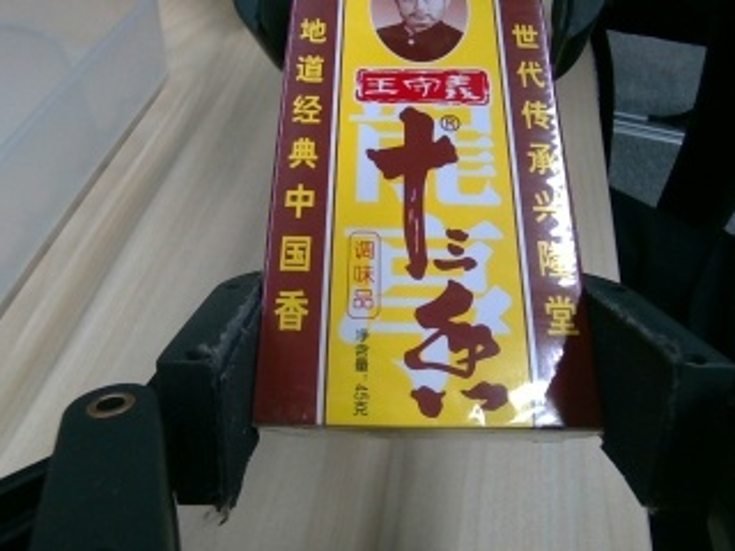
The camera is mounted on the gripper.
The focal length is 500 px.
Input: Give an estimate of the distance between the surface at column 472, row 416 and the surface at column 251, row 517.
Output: 10.7 centimeters
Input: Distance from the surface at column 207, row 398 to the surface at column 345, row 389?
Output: 2.2 centimeters
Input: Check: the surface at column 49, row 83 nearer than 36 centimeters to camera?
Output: yes
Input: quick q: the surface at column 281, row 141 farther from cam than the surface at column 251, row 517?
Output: no
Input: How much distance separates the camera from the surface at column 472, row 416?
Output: 7.6 centimeters
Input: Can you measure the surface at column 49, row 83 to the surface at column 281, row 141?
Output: 17.3 centimeters
